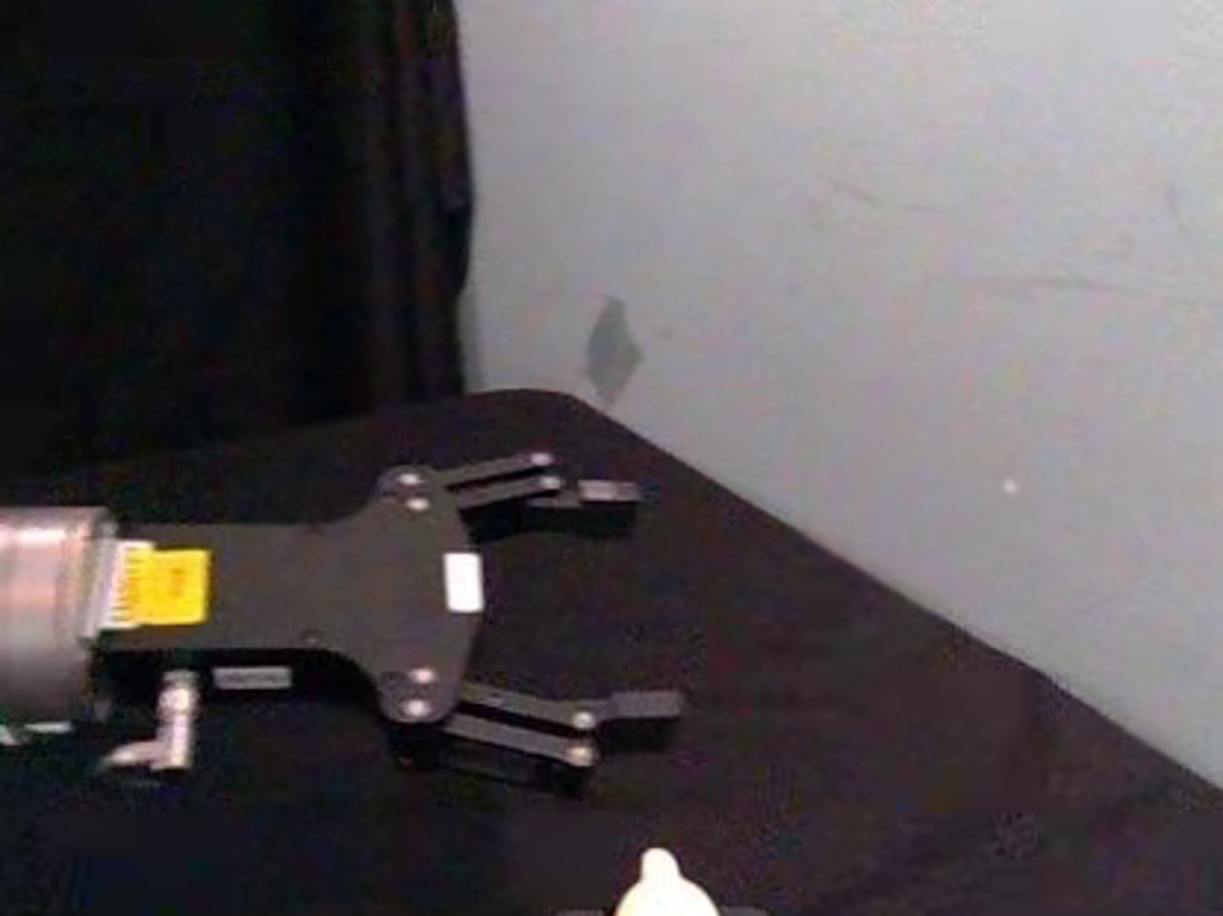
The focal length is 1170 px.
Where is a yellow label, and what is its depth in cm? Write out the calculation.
Location: (163, 584)
Edges: (119, 587), (207, 587)
Size in the image = 207 − 119 = 88 px
True size ≈ 2.2 cm
Depth = focal length × true size ÷ size in the image = 1170 × 2.2 ÷ 88 = 29.2 cm
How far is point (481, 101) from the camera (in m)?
0.833
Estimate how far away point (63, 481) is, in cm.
72.6
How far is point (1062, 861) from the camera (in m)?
0.408
